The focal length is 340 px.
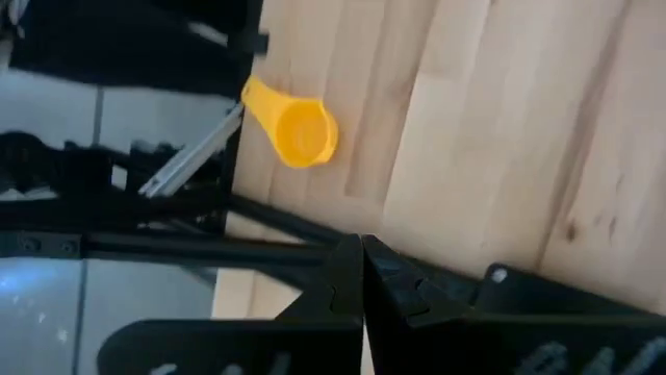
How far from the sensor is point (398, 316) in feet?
0.215

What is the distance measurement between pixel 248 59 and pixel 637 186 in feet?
1.240

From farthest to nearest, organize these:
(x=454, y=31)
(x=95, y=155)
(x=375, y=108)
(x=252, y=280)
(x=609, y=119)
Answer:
(x=95, y=155) > (x=252, y=280) > (x=375, y=108) > (x=454, y=31) > (x=609, y=119)

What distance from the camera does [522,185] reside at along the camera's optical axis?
27.2 centimetres

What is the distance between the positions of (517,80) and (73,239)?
1.199 feet

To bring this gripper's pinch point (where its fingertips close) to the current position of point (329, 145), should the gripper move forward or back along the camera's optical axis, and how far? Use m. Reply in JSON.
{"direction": "forward", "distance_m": 0.209}

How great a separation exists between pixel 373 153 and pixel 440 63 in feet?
0.328

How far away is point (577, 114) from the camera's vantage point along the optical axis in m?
0.253

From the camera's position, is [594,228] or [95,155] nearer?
[594,228]

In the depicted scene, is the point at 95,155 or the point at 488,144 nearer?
the point at 488,144

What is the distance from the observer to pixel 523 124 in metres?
0.269

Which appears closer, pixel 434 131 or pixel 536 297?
pixel 536 297

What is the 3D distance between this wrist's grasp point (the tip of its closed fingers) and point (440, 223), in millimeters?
215

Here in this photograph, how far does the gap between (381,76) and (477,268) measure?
0.195 metres

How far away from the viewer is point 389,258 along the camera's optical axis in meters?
0.086

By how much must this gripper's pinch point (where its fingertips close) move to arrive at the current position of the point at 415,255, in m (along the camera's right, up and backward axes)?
(0.071, -0.043, -0.208)

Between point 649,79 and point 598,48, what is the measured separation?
3.9 cm

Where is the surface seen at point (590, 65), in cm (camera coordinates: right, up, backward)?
(19.3, 9.2, -24.7)

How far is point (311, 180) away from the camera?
365 mm

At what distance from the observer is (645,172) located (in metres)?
0.236

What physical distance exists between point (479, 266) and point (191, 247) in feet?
0.798

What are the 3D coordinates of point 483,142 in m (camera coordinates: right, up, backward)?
(0.130, 0.040, -0.284)

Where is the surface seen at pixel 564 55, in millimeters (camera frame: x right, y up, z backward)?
(178, 101, -254)

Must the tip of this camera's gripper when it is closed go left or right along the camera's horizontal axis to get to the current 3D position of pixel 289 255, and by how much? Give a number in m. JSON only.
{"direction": "left", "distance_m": 0.044}

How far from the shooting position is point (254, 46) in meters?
0.380

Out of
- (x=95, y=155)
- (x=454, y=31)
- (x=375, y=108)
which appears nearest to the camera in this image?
(x=454, y=31)

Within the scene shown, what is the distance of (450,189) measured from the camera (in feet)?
0.980
